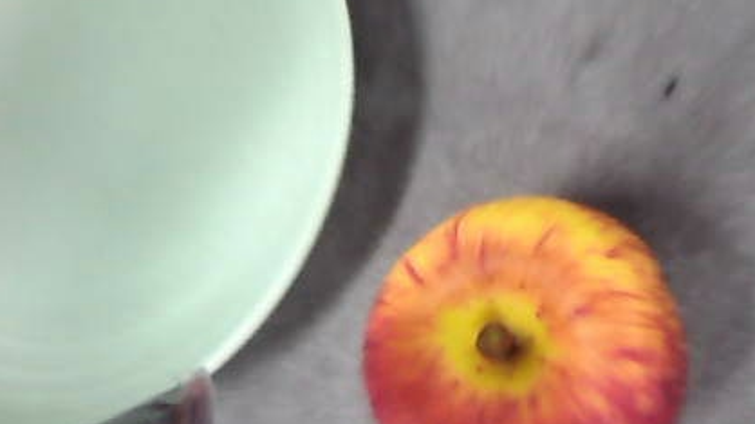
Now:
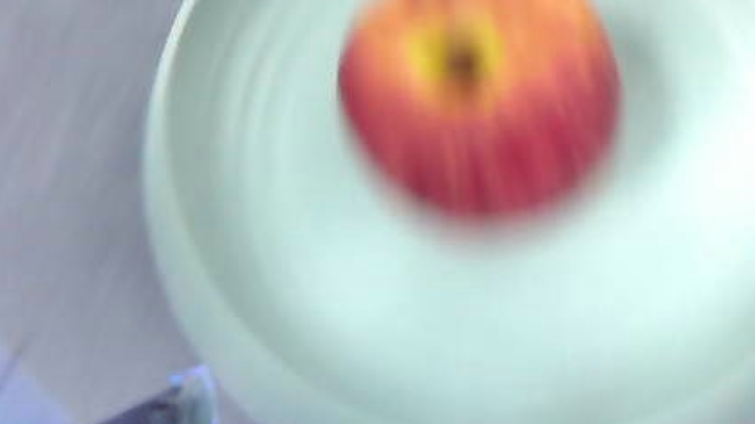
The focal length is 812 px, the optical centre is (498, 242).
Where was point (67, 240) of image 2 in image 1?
out of view
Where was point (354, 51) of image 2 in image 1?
moved
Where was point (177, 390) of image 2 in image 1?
on the gripper
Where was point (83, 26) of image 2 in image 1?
out of view
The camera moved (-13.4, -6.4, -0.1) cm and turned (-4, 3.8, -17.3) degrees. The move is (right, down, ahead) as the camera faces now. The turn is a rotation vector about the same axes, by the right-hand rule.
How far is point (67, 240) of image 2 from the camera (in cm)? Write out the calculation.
In image 1: out of view, so can't triangulate
Depth: about 25.6 cm
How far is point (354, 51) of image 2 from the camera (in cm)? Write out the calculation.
In image 1: it moved, so can't triangulate
Depth: about 19.1 cm
